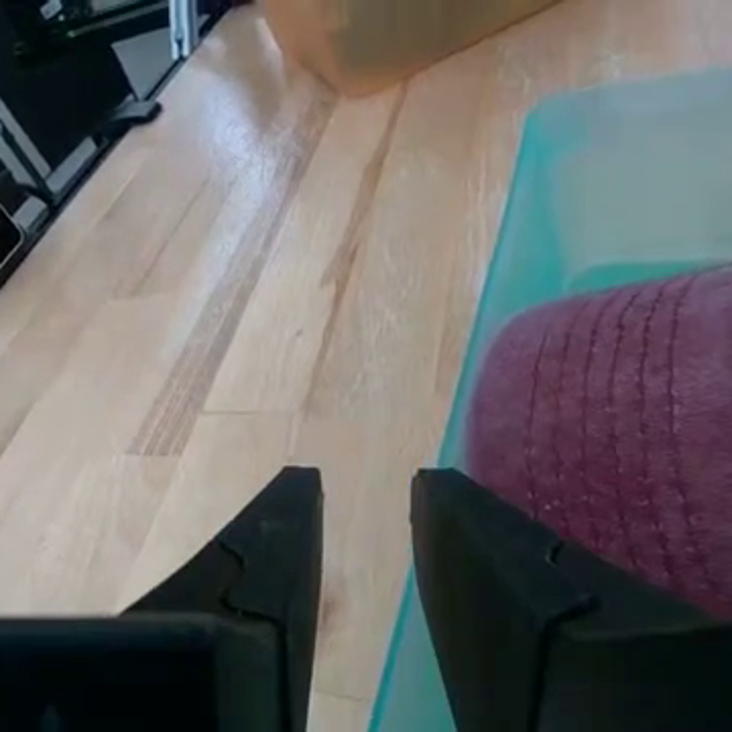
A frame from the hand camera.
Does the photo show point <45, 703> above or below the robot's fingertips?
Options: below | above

below

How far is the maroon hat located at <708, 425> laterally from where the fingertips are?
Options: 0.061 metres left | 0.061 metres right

0.061 metres right

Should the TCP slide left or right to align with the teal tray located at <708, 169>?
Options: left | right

right

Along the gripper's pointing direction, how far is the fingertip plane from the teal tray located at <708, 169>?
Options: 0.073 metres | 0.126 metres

0.126 metres

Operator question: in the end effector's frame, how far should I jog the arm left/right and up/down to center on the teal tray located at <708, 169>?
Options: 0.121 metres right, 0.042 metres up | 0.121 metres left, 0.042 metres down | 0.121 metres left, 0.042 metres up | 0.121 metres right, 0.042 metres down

0.121 metres right, 0.042 metres up

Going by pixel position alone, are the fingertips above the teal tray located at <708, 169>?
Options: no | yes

no

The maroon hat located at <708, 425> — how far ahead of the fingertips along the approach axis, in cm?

0.9 centimetres

